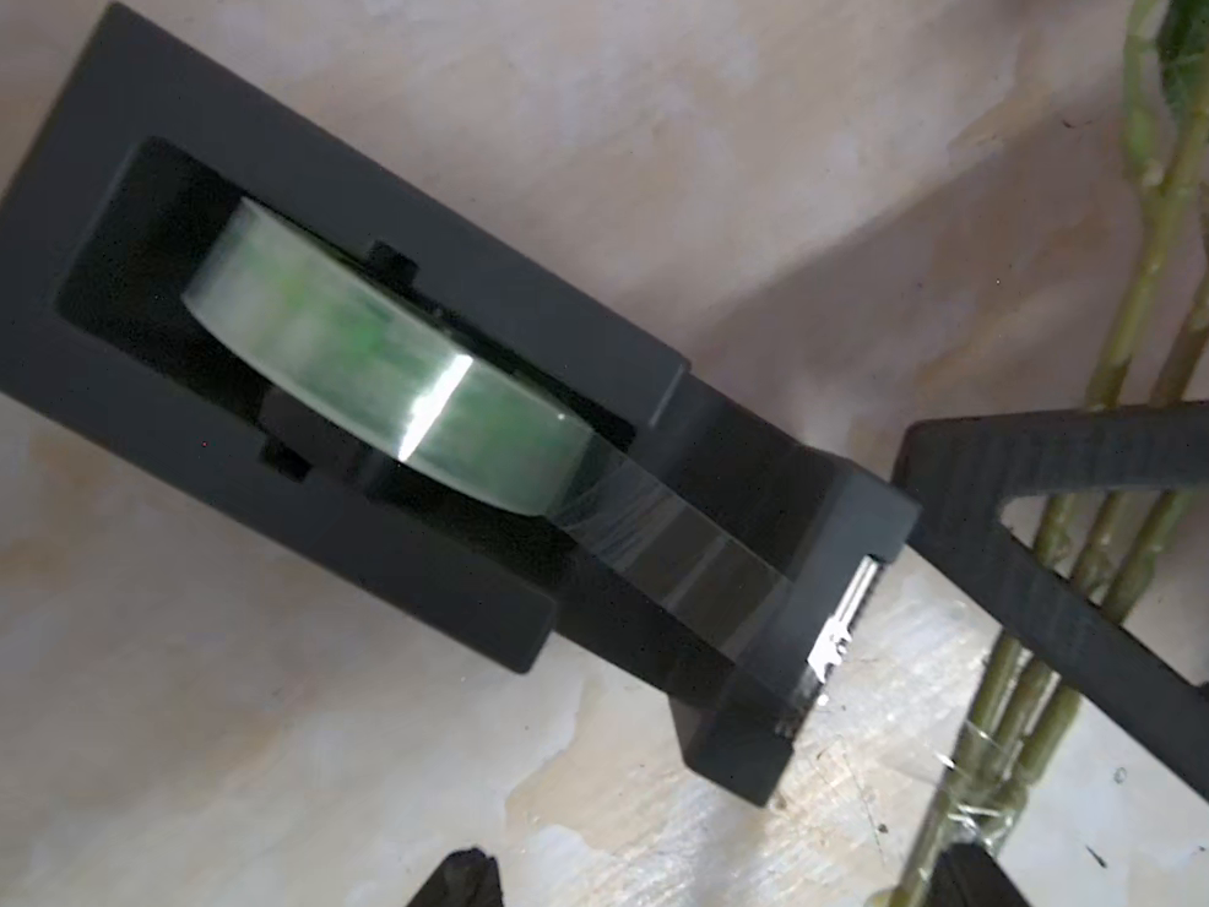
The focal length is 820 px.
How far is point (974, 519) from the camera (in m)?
0.12
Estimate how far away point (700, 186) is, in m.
0.16
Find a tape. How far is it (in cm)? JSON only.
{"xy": [385, 391], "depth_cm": 8.6}
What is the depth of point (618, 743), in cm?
16.1
